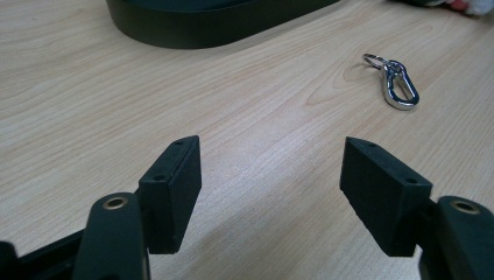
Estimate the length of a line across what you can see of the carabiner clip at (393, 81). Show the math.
Real size: about 4.4 cm
Edge pixels: (381, 57), (408, 109)
Apparent size = sqrt((408 - 381)^2 + (109 - 57)^2) = 59 px
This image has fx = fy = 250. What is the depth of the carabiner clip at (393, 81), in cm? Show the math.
Distance = focal length * real size / apparent size = 250 * 4.4 / 59 = 18.6 cm
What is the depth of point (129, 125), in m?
0.156
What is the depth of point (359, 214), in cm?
8.6
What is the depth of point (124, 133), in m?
0.152
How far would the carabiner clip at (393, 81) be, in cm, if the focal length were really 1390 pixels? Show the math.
Distance = focal length * real size / apparent size = 1390 * 4.4 / 59 = 103.7 cm
